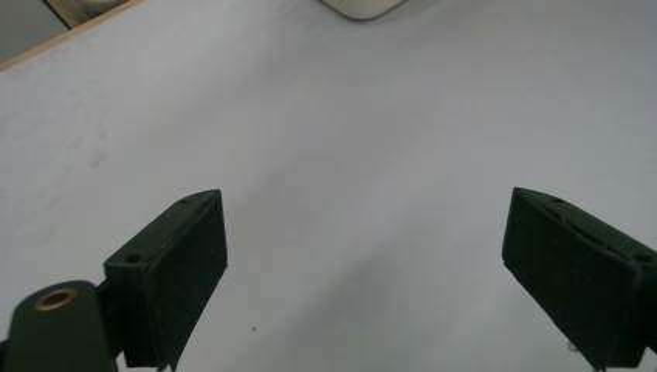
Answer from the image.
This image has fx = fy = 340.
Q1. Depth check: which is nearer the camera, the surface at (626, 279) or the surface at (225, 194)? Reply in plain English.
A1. The nearer to the camera, of the surface at (626, 279) and the surface at (225, 194), is the surface at (626, 279).

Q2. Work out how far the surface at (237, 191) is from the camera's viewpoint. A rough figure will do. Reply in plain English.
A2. The distance between the lens and the surface at (237, 191) is 19 cm.

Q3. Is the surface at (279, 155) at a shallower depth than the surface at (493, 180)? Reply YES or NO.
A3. NO

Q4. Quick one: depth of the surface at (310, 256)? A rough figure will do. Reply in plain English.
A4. Seen from the camera, the surface at (310, 256) lies at a depth of 16 cm.

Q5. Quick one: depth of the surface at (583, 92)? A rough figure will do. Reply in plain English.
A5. The surface at (583, 92) appears at a camera distance of 18 cm.

